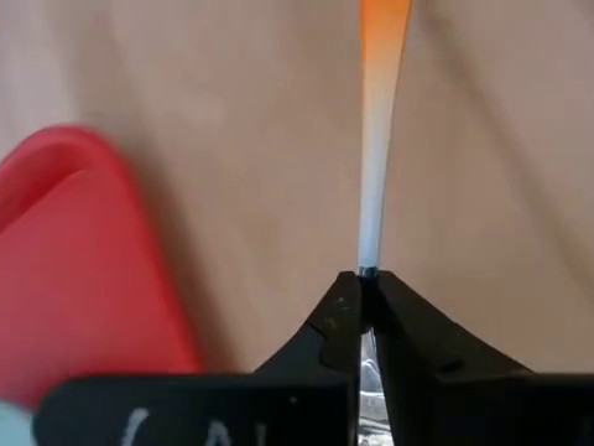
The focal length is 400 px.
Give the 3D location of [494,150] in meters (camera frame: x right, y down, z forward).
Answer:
(0.075, -0.028, 0.147)

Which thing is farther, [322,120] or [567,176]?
[322,120]

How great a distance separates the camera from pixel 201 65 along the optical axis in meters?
0.218

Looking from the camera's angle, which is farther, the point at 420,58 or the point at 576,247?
the point at 420,58

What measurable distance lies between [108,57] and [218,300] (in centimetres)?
16.7

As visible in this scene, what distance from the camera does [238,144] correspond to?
0.203 m

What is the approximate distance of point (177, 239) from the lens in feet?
0.711

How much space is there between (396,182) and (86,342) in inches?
7.81

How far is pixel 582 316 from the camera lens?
13.0cm

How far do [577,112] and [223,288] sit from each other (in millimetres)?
167

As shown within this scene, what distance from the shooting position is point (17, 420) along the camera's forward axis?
22.8 centimetres

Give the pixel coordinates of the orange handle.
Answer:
(383, 39)

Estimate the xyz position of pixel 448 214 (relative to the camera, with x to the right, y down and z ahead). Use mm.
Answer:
(60, -3, 153)

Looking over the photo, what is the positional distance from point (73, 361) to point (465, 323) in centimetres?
22.1

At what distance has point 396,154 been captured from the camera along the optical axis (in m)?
0.165

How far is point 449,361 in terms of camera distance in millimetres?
59

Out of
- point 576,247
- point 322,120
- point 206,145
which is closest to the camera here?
point 576,247

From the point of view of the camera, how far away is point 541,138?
0.458 feet
